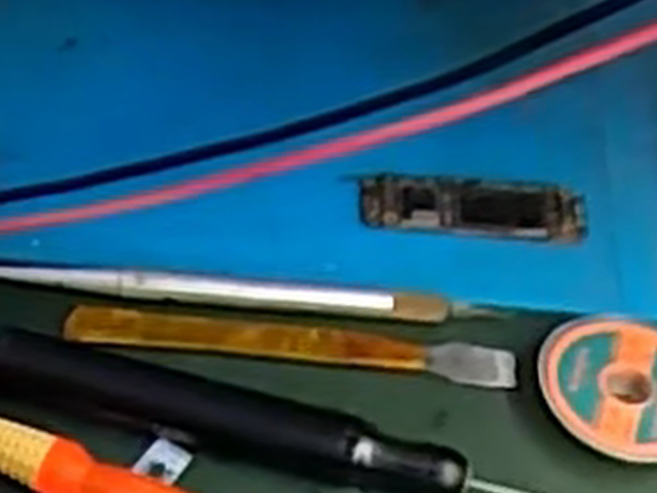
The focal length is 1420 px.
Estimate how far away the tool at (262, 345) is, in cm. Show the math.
Edge pixels: (64, 317), (516, 368)
Physical size across the view: about 12.4 cm
Apparent size = sqrt((516 - 64)^2 + (368 - 317)^2) = 455 px
Distance from the camera = focal length * physical size / apparent size = 1420 * 12.4 / 455 = 38.7 cm
